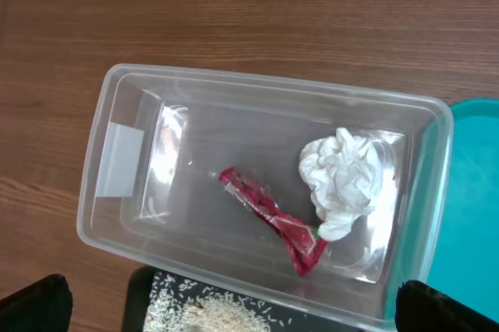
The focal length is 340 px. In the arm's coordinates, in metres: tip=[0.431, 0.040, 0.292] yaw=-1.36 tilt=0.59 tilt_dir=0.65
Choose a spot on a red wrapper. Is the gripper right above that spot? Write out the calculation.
Red wrapper: at (305, 245)
Going straight down, the gripper lands at: (305, 224)
Offset right in the picture ≈ -0.002 m
Offset up in the picture ≈ -0.022 m
Picture right, in the arm's axes = (cos(yaw), sin(yaw)) = (cos(-1.36), sin(-1.36)) = (0.209, -0.978)
Picture up, in the arm's axes = (-sin(yaw), cos(yaw)) = (0.978, 0.209)
Move = offset right · picture right + offset up · picture up = -0.002 · (0.209, -0.978) + (-0.022) · (0.978, 0.209) = (-0.022, -0.003) m
New position = tip + move = (0.431, 0.040) + (-0.022, -0.003) = (0.409, 0.037) m
Length of the move = √((-0.022)² + (-0.003)²) = 0.022 m
Lined up (within 0.02 m)? 0.022 ≥ 0.02, so no
